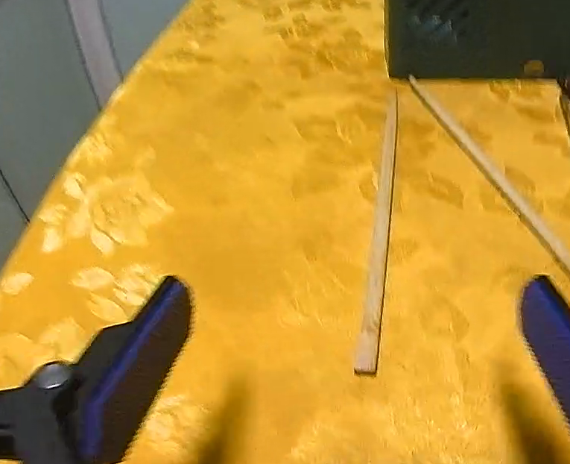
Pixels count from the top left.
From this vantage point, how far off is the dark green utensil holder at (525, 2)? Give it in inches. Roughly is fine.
9 inches.
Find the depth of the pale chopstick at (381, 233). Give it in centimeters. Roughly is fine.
20 centimeters.
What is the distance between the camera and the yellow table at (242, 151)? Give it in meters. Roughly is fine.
0.26 meters.
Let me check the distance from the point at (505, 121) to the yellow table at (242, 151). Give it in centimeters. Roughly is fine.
16 centimeters.
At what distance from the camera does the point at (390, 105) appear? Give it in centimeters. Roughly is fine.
28 centimeters.
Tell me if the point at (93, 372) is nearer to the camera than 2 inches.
No.
